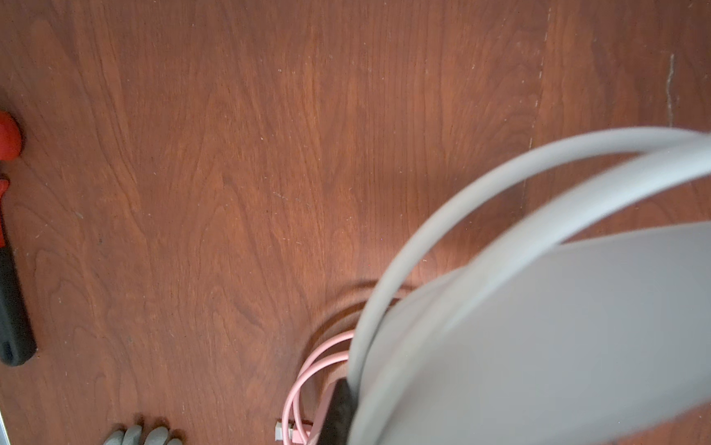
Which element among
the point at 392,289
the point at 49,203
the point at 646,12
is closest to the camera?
the point at 392,289

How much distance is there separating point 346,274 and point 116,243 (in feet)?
0.686

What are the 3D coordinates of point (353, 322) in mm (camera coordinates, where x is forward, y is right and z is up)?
(255, -2, -87)

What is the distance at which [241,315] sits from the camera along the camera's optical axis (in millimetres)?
259

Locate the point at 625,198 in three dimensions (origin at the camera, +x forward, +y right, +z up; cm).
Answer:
(5.2, 5.1, 0.4)

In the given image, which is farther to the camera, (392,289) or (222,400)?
(222,400)

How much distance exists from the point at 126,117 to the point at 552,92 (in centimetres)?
34.0

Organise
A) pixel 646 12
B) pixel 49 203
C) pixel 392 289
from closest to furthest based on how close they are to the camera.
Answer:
pixel 392 289, pixel 646 12, pixel 49 203

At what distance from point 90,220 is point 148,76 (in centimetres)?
13.0

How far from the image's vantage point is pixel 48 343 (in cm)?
27.3

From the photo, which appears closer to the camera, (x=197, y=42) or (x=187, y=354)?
(x=197, y=42)

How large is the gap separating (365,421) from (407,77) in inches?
8.52

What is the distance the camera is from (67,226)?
0.821 ft

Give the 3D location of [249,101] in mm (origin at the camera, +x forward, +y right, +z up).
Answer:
(225, -85, 90)

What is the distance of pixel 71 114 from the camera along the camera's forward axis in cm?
23.3

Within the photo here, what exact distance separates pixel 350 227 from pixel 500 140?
0.455 feet

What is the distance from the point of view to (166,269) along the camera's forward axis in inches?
9.99

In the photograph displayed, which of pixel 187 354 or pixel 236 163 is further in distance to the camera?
pixel 187 354

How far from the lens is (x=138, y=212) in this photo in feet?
0.804

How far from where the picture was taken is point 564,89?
0.213 m

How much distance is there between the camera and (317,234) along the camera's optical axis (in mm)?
242

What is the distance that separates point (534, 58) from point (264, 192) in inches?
9.20

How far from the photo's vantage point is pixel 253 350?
265mm
